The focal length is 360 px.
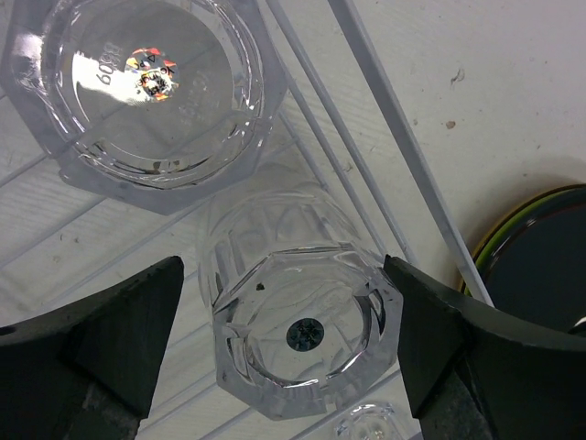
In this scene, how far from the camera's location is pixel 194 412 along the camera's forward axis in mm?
255

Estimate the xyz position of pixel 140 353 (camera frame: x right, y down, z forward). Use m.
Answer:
(-0.048, 0.040, 0.108)

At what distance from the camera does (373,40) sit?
19.3 cm

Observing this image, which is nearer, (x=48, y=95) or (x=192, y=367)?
(x=48, y=95)

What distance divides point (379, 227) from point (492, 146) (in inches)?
3.50

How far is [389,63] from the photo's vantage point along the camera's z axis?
0.20 m

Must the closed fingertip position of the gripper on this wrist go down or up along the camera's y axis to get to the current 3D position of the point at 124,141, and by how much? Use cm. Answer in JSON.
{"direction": "up", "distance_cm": 4.5}

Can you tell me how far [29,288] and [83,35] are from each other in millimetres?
181

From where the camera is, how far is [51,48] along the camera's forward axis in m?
0.08

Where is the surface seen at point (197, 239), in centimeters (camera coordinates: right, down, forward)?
(-6.0, 1.0, 21.2)

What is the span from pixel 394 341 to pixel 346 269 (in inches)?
1.31

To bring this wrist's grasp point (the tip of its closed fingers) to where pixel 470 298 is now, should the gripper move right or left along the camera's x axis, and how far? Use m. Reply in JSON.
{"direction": "right", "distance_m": 0.057}

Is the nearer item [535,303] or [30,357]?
[30,357]

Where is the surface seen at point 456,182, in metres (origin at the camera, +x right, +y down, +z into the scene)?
(0.103, -0.026, 0.232)

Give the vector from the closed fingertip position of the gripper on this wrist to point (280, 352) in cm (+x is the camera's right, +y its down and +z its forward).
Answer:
(0.2, 1.8, -3.2)

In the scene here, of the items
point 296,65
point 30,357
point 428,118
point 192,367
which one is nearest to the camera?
point 30,357

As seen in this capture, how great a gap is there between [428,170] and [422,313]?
142 mm

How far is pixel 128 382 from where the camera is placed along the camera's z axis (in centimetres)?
9.9

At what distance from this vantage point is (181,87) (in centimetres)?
8.7

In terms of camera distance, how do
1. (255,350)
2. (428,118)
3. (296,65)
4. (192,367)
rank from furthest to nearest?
(192,367), (428,118), (296,65), (255,350)

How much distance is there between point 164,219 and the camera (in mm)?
205

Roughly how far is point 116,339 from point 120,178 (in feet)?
0.14

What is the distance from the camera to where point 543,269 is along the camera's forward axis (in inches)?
9.63

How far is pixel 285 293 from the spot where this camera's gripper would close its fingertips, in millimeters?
41

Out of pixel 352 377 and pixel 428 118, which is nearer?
pixel 352 377

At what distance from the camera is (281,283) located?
106 mm

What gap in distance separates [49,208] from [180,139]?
14.6 centimetres
